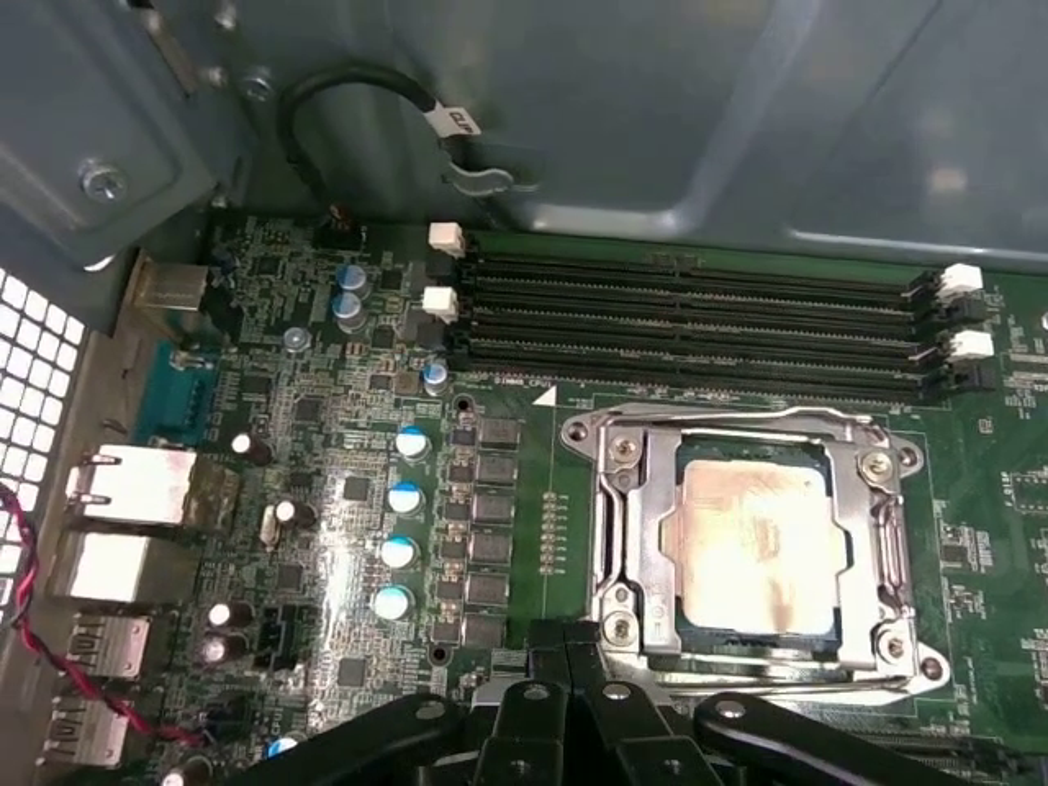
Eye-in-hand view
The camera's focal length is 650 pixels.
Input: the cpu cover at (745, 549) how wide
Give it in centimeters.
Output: Roughly 4.9 cm.
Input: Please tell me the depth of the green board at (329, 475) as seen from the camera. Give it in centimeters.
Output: Roughly 17.5 cm.
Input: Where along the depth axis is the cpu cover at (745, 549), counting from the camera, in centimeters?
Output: Roughly 16.6 cm.
